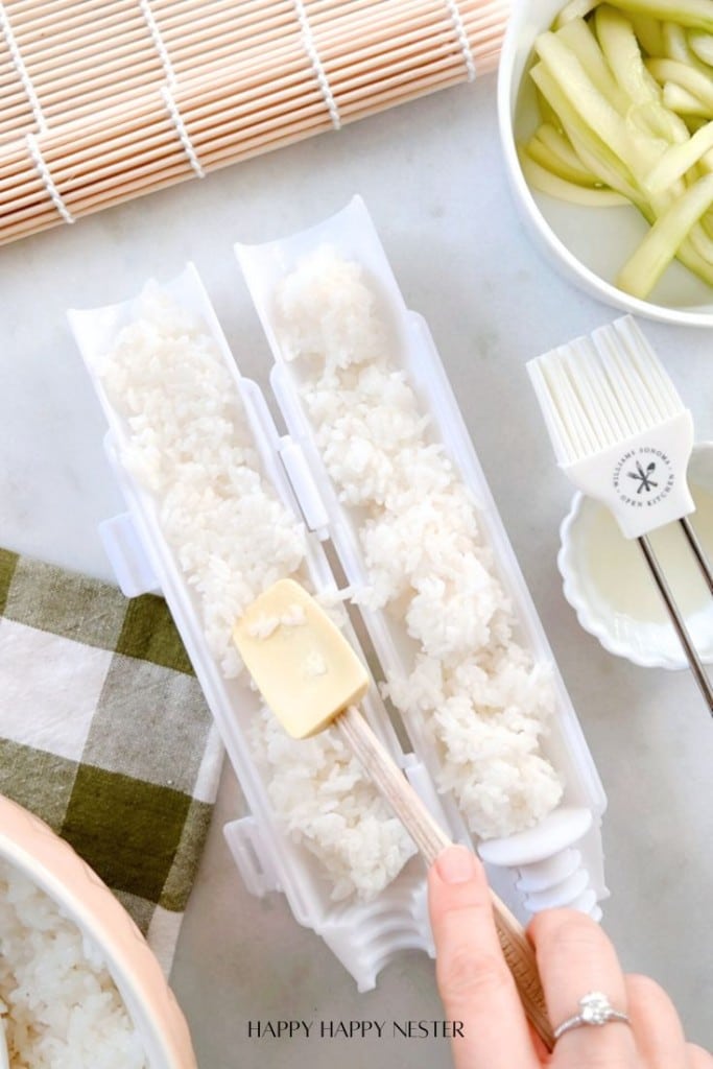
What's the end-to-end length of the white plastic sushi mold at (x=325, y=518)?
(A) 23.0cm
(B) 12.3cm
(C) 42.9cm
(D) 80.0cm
A
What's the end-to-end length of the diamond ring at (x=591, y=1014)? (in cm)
1.8cm.
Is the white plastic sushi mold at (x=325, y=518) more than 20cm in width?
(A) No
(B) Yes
A
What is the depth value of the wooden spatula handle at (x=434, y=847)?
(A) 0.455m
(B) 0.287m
A
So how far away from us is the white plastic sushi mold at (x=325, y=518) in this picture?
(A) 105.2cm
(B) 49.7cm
B
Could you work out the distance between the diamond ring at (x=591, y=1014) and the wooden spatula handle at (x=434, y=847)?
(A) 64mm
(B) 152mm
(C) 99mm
A
